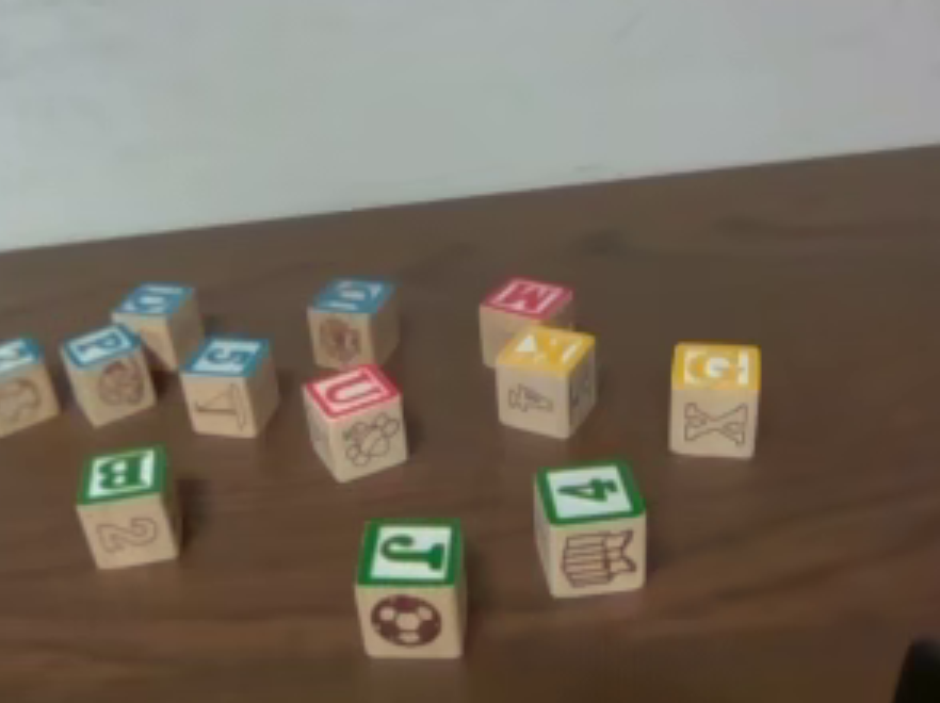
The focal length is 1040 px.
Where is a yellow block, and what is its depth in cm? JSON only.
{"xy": [711, 365], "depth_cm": 37.7}
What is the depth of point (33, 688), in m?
0.331
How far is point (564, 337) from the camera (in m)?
0.405
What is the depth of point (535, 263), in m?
0.535
